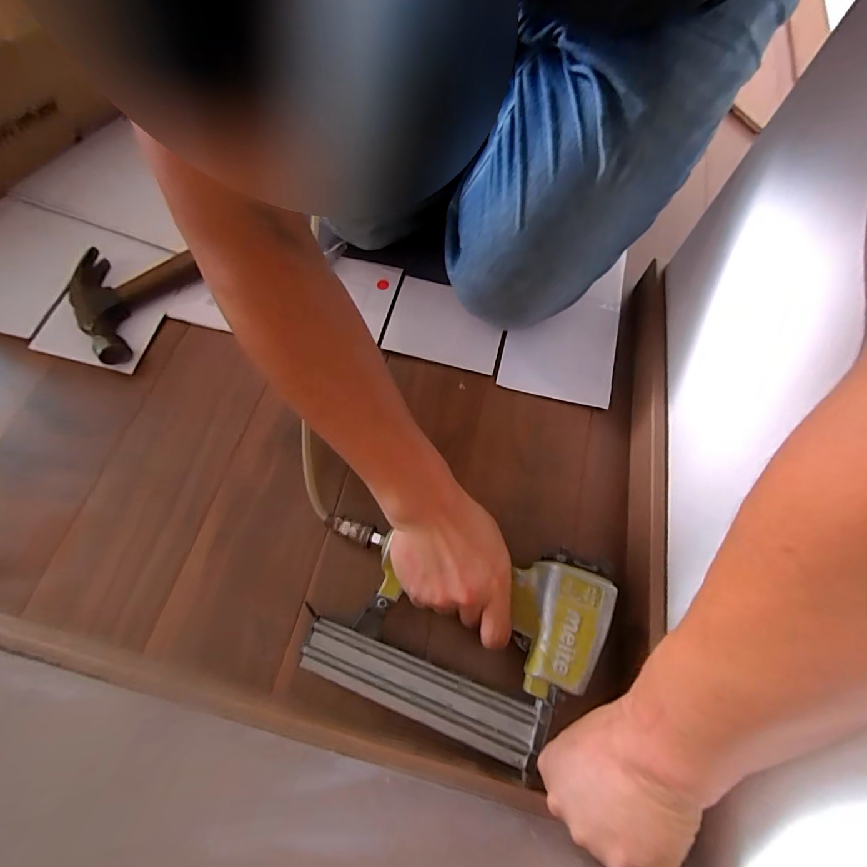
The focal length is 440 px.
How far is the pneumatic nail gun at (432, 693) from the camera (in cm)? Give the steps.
Endpoints: (313, 615), (548, 733)
Real span: about 22.1 cm
Span in the image = sqrt((548 - 313)^2 + (733 - 615)^2) = 263 px
Depth = focal length * real span / span in the image = 440 * 22.1 / 263 = 37.0 cm
